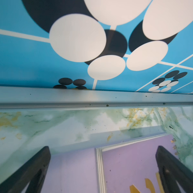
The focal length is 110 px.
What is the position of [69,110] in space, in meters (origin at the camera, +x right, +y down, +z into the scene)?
(-0.037, 0.019, 0.157)

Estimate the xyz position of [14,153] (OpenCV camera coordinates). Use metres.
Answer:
(-0.086, 0.055, 0.121)

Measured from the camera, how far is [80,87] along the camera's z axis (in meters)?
0.195

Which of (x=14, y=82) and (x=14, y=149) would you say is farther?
(x=14, y=82)

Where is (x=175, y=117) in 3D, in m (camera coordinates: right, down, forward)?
(0.173, 0.042, 0.230)

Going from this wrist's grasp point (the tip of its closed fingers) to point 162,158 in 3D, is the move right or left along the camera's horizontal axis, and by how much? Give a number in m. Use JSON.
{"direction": "right", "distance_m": 0.048}

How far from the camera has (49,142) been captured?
135 millimetres

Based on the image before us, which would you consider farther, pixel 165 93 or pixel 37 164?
pixel 165 93

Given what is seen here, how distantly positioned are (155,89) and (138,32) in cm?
17.2

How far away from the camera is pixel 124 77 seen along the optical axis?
188 mm

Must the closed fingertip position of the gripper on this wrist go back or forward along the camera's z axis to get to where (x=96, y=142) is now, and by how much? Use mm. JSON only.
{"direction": "forward", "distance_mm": 56}

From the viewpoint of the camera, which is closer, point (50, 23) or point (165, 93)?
point (50, 23)

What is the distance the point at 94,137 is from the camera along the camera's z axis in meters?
0.155

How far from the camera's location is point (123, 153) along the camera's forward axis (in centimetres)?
15.9

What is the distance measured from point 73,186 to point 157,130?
162 mm

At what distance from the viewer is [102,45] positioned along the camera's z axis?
12.2 cm

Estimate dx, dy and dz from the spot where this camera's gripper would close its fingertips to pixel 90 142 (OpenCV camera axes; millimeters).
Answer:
(-11, 13, 54)

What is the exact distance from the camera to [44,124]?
13.9 cm

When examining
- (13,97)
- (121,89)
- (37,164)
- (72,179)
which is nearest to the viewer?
(37,164)

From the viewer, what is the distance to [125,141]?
6.58 inches

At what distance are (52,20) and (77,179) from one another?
0.157 m

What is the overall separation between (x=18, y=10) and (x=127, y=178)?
0.205 meters

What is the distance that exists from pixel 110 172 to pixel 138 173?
44mm

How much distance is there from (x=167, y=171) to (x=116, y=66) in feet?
0.411

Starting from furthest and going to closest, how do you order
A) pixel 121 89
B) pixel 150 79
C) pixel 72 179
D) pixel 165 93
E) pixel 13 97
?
pixel 165 93 → pixel 121 89 → pixel 150 79 → pixel 13 97 → pixel 72 179

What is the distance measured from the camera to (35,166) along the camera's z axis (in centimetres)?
8.1

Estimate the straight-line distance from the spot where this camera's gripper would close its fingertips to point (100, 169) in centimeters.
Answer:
6.0
